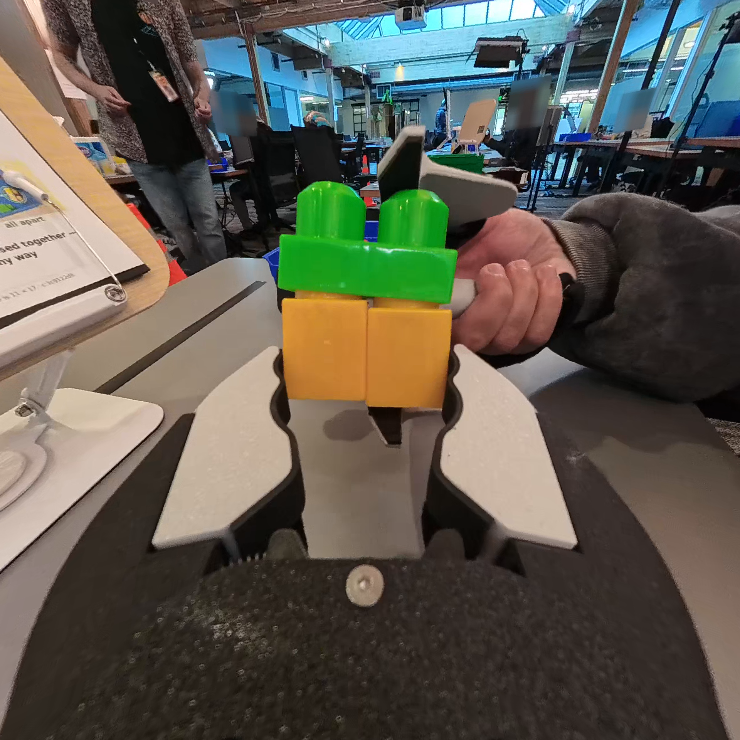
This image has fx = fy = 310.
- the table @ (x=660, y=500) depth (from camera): 8.5 inches
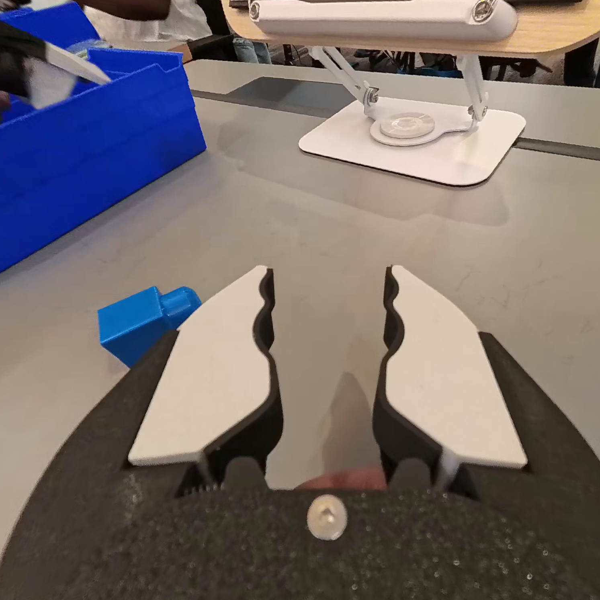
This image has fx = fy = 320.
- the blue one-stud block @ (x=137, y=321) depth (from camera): 8.3 inches
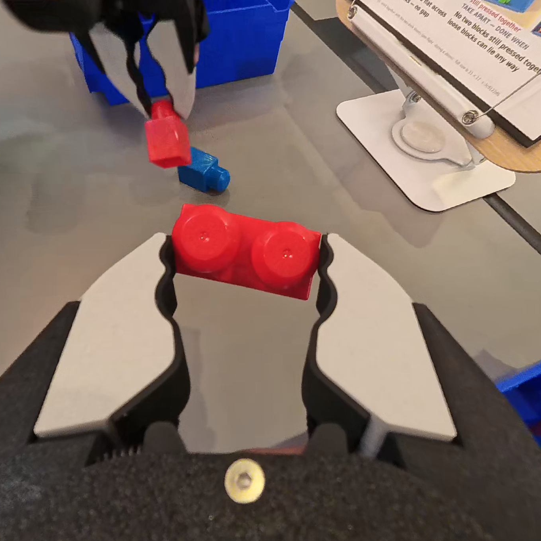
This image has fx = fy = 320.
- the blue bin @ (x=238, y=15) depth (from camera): 15.9 inches
